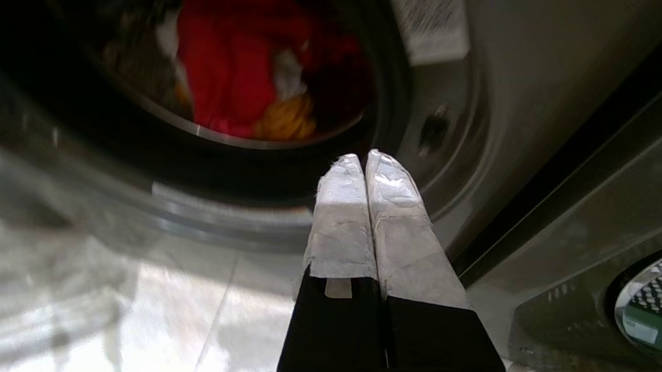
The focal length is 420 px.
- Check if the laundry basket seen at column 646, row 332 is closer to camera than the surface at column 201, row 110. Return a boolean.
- true
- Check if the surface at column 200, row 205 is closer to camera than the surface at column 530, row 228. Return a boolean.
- false
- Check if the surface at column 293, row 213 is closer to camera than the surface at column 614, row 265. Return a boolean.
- false
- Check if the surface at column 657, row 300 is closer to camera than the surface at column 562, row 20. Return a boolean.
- false
